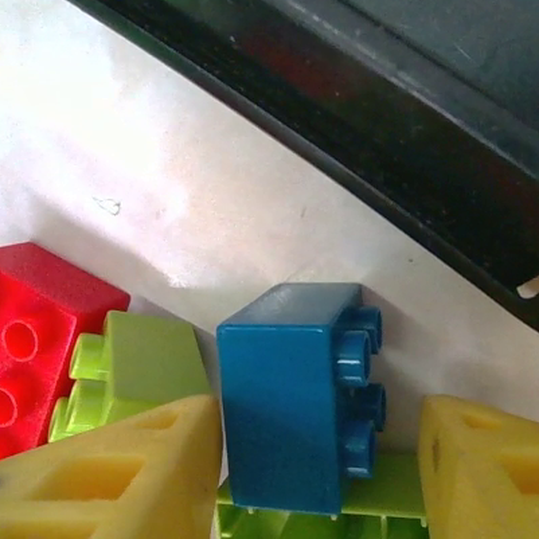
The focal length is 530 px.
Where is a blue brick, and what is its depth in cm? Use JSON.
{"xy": [292, 398], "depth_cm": 8.5}
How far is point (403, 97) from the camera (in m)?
0.06
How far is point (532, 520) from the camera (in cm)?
5.5
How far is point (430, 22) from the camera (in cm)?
10.1
